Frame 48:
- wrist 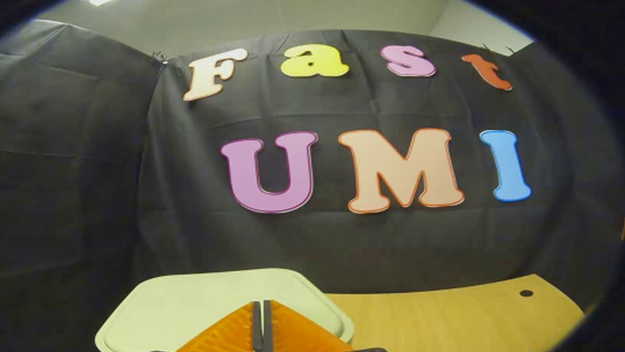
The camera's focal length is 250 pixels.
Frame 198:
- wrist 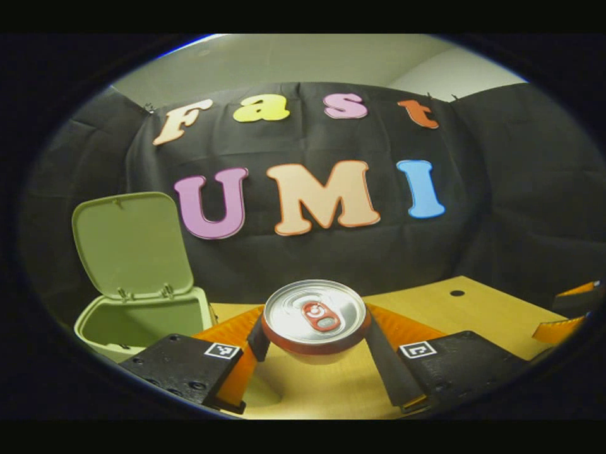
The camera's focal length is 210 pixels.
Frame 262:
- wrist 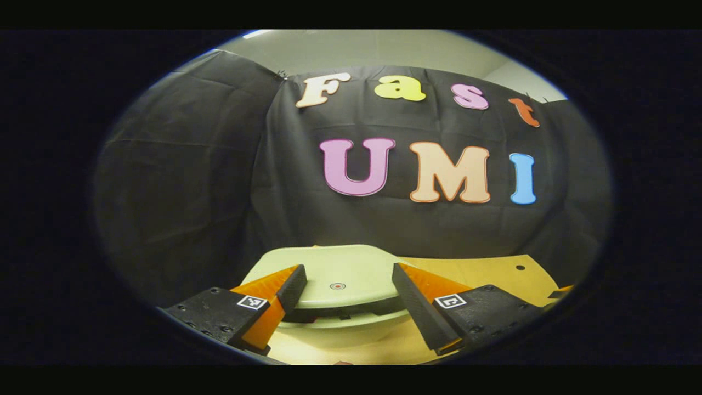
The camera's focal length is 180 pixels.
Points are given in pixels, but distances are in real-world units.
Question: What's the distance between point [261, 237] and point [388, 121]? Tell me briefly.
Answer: Looks like 893 mm.

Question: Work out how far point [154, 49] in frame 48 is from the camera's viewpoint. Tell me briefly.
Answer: 1002 mm or so.

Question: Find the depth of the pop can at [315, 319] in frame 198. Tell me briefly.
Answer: It's roughly 109 mm from the lens.

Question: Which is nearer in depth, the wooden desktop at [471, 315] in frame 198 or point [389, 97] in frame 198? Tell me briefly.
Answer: The wooden desktop at [471, 315] in frame 198 is in front.

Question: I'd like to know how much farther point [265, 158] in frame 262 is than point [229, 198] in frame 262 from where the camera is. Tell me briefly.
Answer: by 184 mm

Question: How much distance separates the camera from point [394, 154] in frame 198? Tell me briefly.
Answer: Estimated at 646 mm.

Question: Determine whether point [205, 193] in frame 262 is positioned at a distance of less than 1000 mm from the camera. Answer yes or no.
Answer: yes

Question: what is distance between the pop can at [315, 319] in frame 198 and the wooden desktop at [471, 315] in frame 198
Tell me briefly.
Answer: 639 mm or so.

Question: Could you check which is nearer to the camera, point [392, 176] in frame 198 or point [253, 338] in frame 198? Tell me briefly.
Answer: Point [253, 338] in frame 198 is closer to the camera.

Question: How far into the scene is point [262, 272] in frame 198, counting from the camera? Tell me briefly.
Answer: Depth: 678 mm.

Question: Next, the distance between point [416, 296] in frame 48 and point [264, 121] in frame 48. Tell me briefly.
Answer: Looks like 795 mm.

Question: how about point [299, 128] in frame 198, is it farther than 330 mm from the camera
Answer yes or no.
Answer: yes

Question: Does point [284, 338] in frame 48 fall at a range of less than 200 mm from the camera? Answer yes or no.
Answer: yes

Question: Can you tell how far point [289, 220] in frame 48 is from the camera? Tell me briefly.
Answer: I'd estimate 705 mm.

